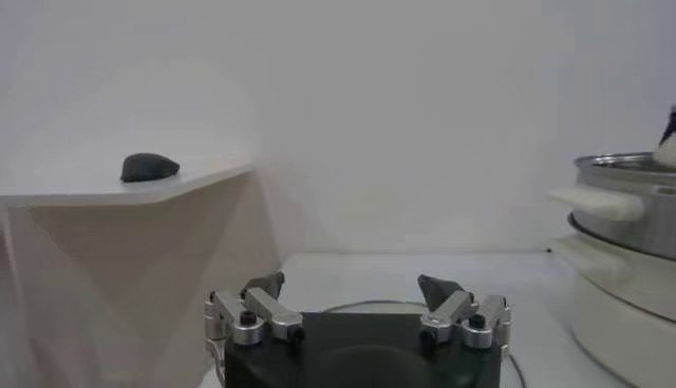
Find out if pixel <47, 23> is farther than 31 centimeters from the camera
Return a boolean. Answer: True
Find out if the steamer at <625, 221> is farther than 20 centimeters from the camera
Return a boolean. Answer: True
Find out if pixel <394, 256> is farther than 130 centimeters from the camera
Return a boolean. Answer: False
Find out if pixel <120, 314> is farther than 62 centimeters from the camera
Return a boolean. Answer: True
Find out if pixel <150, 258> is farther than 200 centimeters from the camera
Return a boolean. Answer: False
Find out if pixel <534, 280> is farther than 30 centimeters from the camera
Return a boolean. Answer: True
